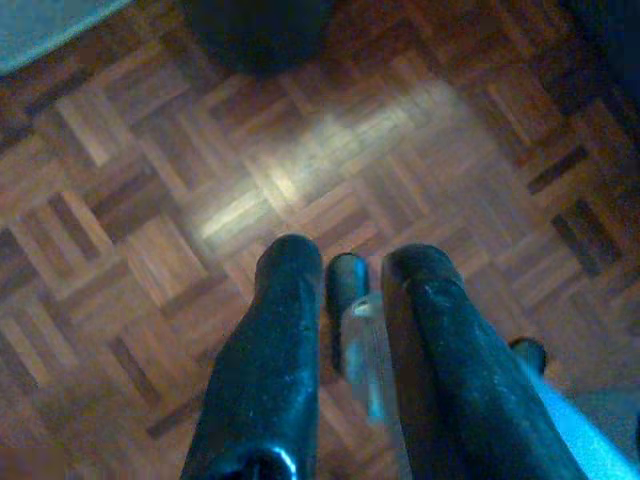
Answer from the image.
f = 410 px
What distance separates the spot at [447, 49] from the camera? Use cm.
67.1 centimetres
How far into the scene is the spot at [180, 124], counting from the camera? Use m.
0.661 metres
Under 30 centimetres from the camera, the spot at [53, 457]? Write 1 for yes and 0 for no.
0
